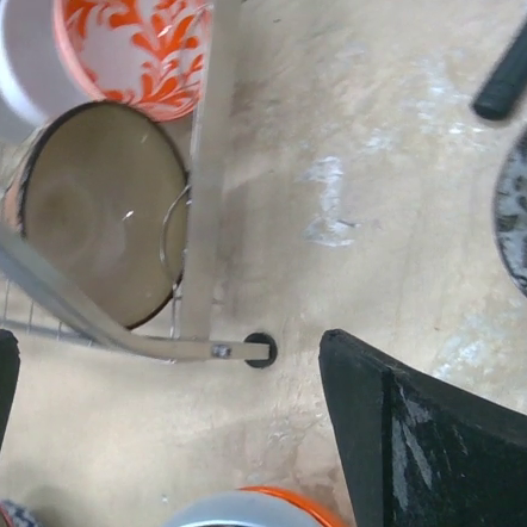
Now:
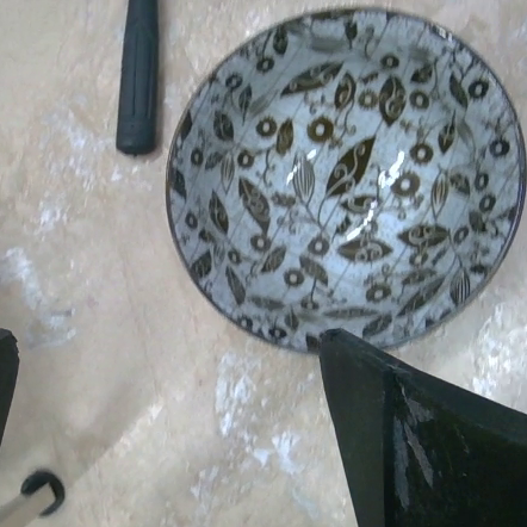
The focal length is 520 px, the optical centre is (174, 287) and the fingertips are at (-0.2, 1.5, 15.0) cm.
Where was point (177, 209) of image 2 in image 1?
[513, 167]
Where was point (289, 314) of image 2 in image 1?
out of view
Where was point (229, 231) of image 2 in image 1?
out of view
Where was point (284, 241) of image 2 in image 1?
out of view
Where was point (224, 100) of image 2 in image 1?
out of view
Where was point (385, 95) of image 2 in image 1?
out of view
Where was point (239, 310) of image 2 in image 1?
[522, 270]
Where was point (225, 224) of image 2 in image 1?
out of view
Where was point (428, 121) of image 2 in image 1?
out of view
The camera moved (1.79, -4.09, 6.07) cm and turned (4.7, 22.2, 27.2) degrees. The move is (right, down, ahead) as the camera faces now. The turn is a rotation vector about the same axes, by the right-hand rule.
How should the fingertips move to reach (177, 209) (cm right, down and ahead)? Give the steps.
In image 1: (513, 167)
Lens distortion: small
Corrected for the turn = (513, 167) rotated by (-4.7, -22.2, -27.2) degrees = (211, 145)
Disparity in y = 145 - 209 = -64 px
Pixels from centre = 145 - 287 = -142 px
Depth = (focal length · move down - pixels from centre · move ahead) / disparity = (520 · (-4.09) - (-142) · 6.07) / (-64) = (-2126.8 - (-861.94)) / (-64) = -1264.86 / (-64) = 19.8 cm
Right of the camera = (x - centre x) · depth / focal length = (177 - 174) · 19.8 / 520 = 0.1 cm
Down from the camera = (y - centre y) · depth / focal length = (209 - 287) · 19.8 / 520 = -3.0 cm
Offset = (right, down, depth) - fingertips = (0.1, -3.0, 19.8) - (-0.2, 1.5, 15.0) = (0.3, -4.5, 4.8) cm
Would the fingertips close on that exact spot? no
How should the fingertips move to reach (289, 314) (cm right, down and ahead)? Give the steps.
In image 1: out of view, so can't triangulate
Depth by eye ≈ 19.7 cm
Right of the camera = (x - centre x) · depth / focal length = (289 - 174) · 19.7 / 520 = 4.4 cm
Down from the camera = (y - centre y) · depth / focal length = (314 - 287) · 19.7 / 520 = 1.0 cm
Offset = (right, down, depth) - fingertips = (4.4, 1.0, 19.7) - (-0.2, 1.5, 15.0) = (4.6, -0.5, 4.7) cm
Would the fingertips close on that exact spot? no
